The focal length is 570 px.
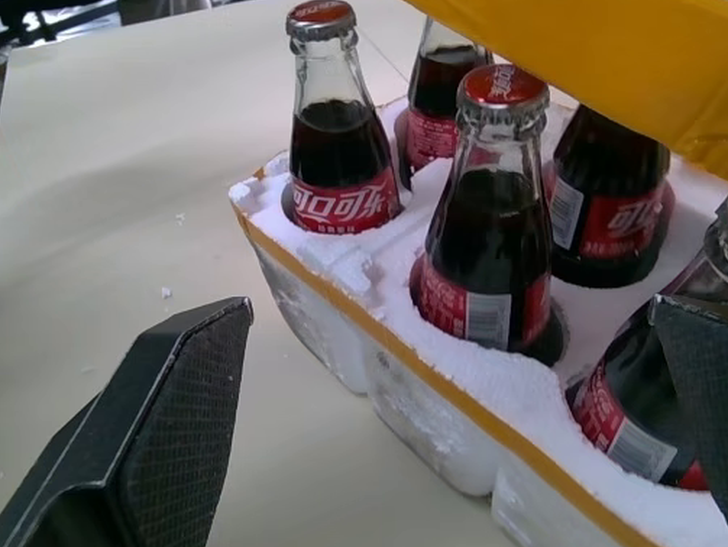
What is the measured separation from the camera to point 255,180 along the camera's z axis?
0.293m

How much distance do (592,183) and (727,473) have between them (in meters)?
0.167

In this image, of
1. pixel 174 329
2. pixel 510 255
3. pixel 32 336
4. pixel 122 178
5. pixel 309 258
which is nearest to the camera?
pixel 174 329

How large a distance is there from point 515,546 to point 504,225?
0.156 metres

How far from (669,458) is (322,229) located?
0.166m

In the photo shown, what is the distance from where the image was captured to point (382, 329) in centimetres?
22.4

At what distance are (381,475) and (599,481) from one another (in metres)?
0.132

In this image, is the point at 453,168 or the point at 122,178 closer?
the point at 453,168

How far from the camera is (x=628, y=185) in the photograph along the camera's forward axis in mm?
224

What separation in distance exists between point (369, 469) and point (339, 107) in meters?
0.175

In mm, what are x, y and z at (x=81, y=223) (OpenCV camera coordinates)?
(-222, -39, 447)

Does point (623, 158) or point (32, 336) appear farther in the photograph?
point (32, 336)

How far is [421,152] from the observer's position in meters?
0.310

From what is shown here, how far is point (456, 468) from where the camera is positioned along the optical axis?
25.5cm

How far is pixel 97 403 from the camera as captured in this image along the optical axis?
66 millimetres

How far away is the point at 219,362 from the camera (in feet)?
0.275

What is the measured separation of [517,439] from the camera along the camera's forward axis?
0.190 m

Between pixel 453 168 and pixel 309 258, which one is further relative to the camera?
pixel 309 258

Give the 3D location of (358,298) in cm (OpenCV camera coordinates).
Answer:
(-0.2, 1.0, 23.0)

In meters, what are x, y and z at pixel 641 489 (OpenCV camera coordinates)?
(0.085, 0.066, 0.171)

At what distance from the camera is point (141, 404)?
0.064 metres

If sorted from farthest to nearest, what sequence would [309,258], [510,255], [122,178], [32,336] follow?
[122,178] → [32,336] → [309,258] → [510,255]

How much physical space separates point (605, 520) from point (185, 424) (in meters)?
0.152
